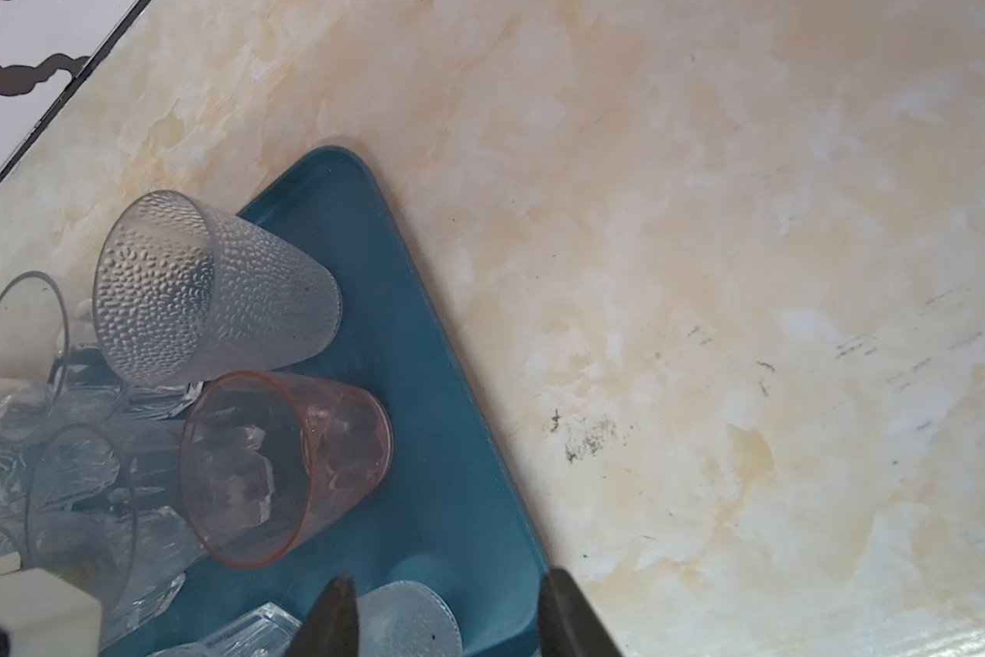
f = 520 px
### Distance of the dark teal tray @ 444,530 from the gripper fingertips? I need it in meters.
Approx. 0.175 meters

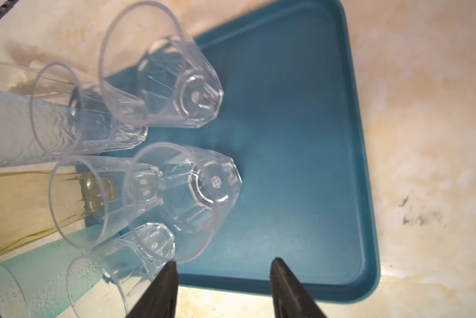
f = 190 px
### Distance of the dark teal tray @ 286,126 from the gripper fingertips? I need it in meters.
Approx. 0.146 meters

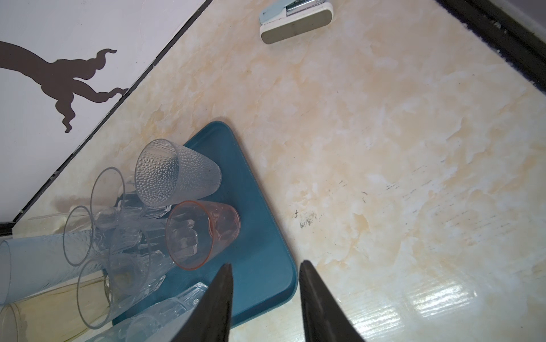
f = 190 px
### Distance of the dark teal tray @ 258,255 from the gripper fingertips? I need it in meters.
Approx. 0.195 meters

